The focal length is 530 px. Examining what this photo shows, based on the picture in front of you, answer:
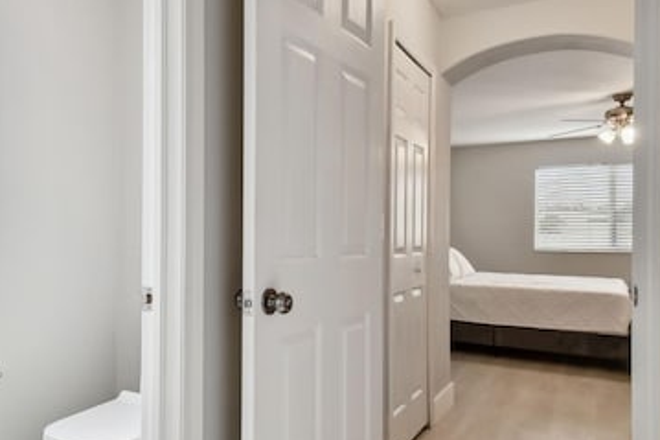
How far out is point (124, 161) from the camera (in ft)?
8.16

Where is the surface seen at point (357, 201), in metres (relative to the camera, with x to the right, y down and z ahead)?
(0.08, -0.06, 1.73)

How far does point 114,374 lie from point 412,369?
1569mm

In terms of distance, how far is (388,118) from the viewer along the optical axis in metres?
2.50

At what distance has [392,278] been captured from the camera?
2.59 metres

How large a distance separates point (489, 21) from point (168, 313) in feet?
9.60

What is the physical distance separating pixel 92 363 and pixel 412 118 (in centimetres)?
204

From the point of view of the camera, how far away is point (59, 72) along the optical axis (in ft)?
7.18

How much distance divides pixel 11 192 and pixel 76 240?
0.37 m

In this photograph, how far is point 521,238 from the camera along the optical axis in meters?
8.31

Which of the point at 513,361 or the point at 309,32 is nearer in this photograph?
the point at 309,32

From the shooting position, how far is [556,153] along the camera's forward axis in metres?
8.18

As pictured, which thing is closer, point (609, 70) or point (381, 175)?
point (381, 175)

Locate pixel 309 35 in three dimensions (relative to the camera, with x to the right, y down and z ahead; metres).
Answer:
(-0.06, -0.51, 1.49)

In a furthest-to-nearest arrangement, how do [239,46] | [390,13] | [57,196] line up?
[390,13] → [57,196] → [239,46]

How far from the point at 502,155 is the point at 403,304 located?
626 cm

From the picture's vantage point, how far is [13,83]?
1985 mm

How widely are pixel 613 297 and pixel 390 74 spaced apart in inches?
139

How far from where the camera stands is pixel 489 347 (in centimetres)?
563

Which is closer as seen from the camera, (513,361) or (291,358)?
(291,358)

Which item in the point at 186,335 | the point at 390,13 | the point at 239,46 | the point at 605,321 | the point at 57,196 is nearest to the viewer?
the point at 186,335

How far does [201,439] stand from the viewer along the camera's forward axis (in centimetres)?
129

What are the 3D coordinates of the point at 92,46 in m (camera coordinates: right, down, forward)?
(-1.11, -0.80, 2.36)
